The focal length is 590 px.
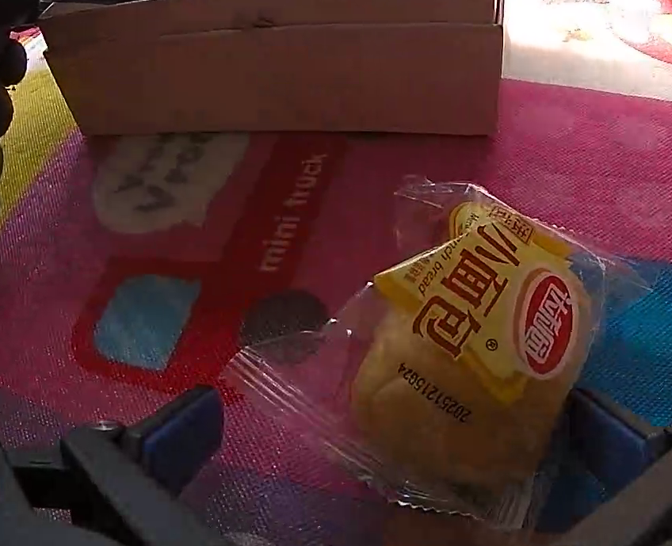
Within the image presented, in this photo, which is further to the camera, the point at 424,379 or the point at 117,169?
the point at 117,169

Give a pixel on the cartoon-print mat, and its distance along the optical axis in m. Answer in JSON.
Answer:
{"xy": [662, 161], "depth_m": 0.213}

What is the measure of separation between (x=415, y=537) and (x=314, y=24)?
17.5 centimetres

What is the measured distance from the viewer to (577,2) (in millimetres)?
296

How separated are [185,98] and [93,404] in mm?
136

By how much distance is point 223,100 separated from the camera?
0.799 feet

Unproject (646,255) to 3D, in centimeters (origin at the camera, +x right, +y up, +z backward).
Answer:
(10.8, 0.6, -18.6)

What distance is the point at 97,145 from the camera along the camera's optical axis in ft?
0.886

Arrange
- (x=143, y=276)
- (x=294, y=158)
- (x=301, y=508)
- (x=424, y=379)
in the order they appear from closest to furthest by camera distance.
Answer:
(x=424, y=379) → (x=301, y=508) → (x=143, y=276) → (x=294, y=158)

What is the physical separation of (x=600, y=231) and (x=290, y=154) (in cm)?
12.7

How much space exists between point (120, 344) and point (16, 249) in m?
0.084

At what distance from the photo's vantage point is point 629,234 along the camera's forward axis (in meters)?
0.193

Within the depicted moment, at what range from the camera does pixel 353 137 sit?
0.243 m

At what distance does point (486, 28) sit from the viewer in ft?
0.628

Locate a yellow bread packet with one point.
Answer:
(464, 335)

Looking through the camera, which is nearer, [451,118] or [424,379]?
[424,379]

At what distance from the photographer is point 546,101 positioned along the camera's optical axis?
24.4 centimetres

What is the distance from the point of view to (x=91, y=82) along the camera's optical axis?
0.814 feet

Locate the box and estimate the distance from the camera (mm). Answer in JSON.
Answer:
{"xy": [290, 74], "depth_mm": 226}

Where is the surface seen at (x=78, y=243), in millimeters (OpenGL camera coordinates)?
(-108, 11, -231)
